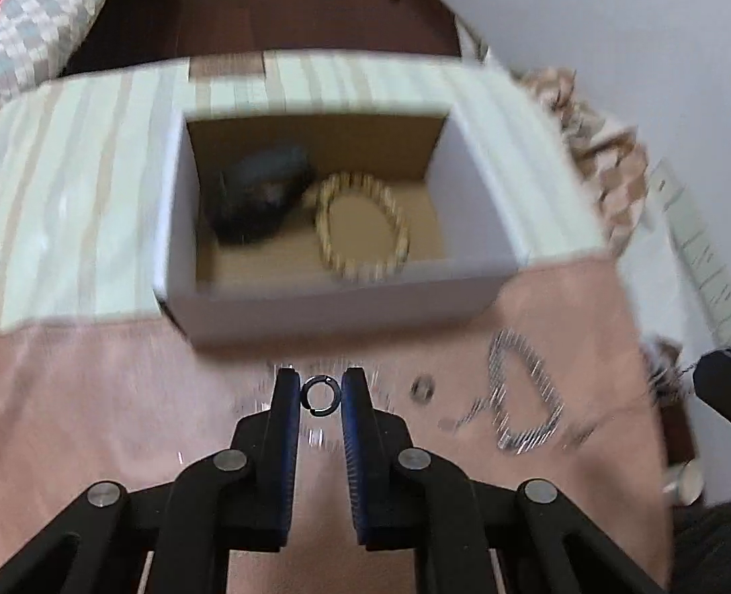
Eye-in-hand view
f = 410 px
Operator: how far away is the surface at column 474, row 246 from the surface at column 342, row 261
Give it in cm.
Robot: About 8 centimeters.
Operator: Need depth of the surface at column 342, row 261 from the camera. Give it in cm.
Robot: About 26 centimeters.
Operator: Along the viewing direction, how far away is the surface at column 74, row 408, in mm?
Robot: About 189 millimeters.
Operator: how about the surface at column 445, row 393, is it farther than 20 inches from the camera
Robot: No.
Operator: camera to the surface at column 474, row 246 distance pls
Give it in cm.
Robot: About 25 centimeters.
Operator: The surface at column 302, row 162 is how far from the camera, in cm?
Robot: About 22 centimeters.
